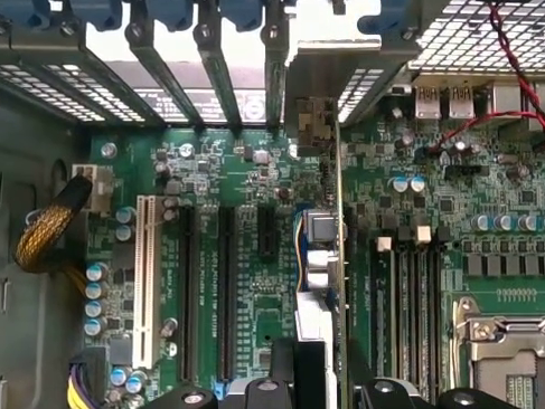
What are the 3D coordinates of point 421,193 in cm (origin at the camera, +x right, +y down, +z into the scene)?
(8.2, -0.6, 24.0)

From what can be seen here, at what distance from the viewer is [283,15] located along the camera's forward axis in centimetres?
13.0

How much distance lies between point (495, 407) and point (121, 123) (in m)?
0.206

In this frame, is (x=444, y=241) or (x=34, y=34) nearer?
(x=34, y=34)

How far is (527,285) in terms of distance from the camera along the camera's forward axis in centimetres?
23.7

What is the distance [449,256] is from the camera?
0.781 feet

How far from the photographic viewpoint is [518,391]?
0.234 meters

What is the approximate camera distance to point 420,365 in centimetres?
23.4

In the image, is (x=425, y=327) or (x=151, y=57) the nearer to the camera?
(x=151, y=57)

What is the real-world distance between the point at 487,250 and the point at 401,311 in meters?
0.058

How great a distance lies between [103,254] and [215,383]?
89mm

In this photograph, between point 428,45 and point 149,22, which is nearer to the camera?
point 149,22

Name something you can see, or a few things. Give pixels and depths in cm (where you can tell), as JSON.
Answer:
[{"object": "motherboard", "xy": [260, 184], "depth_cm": 24.0}, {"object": "CPU socket", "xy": [519, 345], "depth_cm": 22.9}, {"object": "gpu", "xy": [318, 251]}]

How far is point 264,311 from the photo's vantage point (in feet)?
0.776

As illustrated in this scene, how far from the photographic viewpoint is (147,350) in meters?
0.223

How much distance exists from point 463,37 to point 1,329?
216 mm

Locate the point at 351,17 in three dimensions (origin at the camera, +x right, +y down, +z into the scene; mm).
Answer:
(23, -54, 125)

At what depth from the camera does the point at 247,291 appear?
237 millimetres
